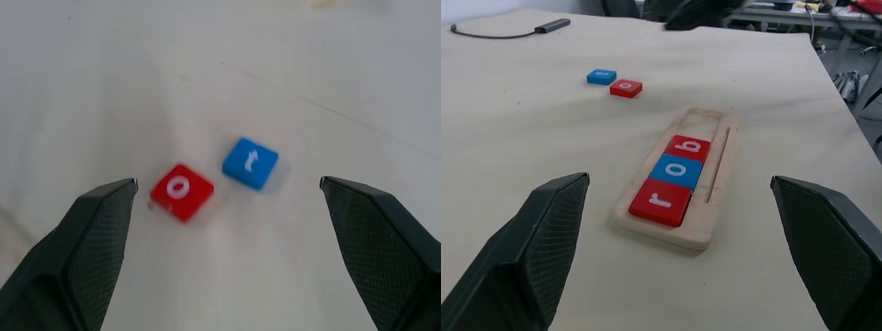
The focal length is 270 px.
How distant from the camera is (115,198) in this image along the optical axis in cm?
8.2

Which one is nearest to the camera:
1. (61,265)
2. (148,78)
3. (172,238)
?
(61,265)

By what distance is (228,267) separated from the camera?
16.9 centimetres

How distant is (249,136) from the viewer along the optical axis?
0.733ft

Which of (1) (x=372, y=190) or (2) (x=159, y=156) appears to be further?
(2) (x=159, y=156)

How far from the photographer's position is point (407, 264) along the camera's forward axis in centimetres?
6.1

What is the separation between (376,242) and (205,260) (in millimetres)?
119

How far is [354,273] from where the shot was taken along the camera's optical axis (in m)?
0.08

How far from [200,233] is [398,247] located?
133mm

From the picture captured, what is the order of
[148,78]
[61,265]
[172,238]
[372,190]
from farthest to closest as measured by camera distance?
[148,78] → [172,238] → [372,190] → [61,265]

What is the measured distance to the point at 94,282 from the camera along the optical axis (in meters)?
0.07

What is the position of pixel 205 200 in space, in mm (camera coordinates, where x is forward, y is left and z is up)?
(192, 8, -25)

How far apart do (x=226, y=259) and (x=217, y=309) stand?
30mm

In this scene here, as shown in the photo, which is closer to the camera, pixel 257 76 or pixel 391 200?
pixel 391 200

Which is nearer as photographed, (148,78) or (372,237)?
(372,237)

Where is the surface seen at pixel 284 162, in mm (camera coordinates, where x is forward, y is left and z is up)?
(211, -53, 2)

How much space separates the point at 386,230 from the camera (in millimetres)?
67

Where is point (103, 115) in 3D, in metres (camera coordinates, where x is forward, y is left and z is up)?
(0.234, 0.098, 0.043)

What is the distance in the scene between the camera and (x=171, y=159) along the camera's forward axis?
20.9 centimetres

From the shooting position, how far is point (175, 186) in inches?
7.62

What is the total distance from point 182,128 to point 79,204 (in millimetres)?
159

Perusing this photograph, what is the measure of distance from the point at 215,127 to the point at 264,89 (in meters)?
0.07

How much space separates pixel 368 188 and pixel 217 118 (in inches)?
6.52
